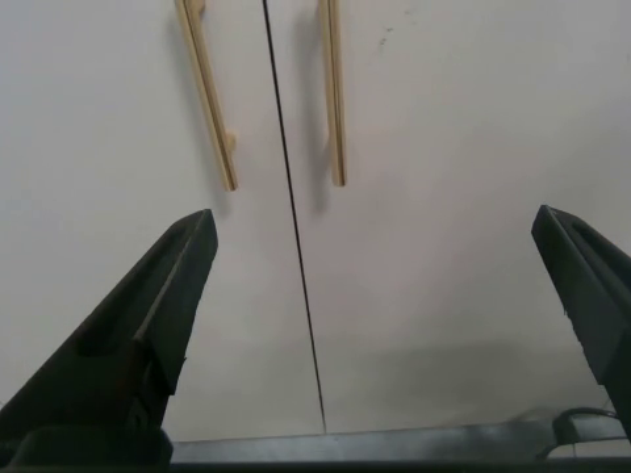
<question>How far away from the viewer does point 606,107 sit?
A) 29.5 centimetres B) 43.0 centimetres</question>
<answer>A</answer>
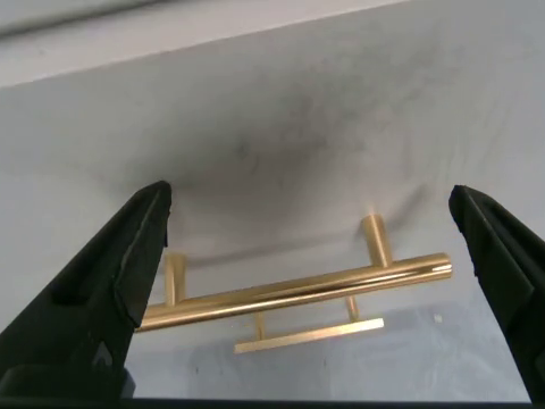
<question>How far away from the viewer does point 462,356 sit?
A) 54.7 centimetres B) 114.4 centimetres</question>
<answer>A</answer>
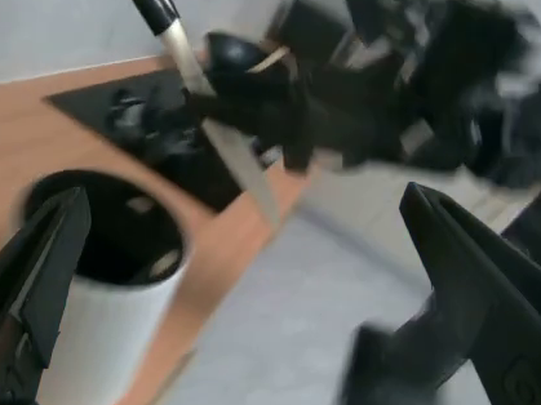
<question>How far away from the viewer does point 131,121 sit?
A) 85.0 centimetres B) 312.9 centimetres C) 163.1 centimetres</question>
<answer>A</answer>
